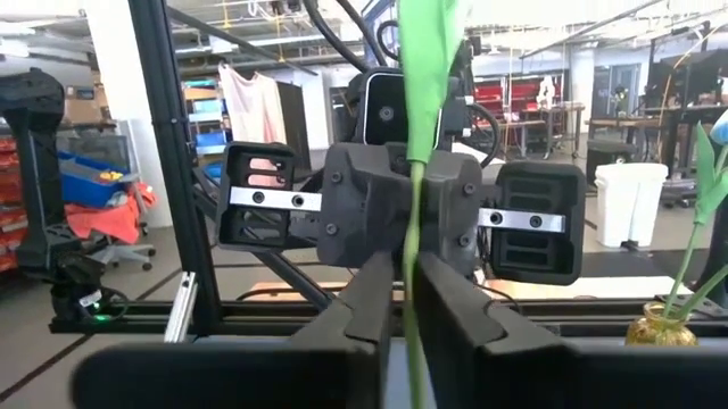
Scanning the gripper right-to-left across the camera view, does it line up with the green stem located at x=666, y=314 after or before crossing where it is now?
before

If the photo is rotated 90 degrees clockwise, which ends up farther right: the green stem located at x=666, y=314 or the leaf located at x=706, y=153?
the leaf

